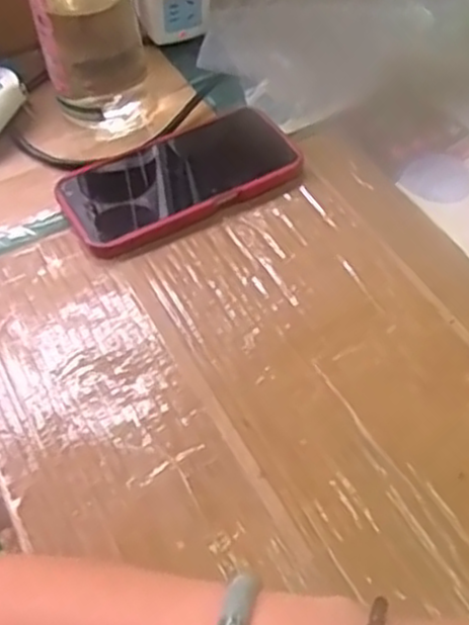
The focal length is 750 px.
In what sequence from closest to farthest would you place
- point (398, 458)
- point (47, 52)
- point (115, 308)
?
point (398, 458) → point (115, 308) → point (47, 52)

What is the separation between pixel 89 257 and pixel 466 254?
9.75 inches

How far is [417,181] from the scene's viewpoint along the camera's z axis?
0.54m

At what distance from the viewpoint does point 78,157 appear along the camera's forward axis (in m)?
0.57

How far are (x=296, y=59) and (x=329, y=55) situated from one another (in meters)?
0.03

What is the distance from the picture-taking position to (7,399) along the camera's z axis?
1.431 feet

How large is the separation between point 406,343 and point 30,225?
263 mm

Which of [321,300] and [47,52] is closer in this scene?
[321,300]

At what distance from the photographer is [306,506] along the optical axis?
0.40m

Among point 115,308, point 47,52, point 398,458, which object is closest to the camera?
point 398,458

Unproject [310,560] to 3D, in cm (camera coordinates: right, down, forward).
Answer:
(3.8, 12.3, 38.3)

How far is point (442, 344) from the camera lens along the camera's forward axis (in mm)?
458

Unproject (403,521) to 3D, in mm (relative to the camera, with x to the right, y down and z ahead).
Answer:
(89, 109, 399)

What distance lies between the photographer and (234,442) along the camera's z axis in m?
0.42

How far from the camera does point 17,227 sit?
0.52m

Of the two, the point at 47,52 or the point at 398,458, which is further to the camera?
the point at 47,52

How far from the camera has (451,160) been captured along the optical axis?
1.775 ft

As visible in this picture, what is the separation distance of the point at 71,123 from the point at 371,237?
24.6 cm

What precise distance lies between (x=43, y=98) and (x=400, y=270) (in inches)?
12.36

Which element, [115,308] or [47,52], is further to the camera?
[47,52]

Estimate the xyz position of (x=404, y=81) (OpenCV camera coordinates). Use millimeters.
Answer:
(132, -180, 574)

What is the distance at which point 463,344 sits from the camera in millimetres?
457

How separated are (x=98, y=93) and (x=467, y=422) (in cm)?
36.8
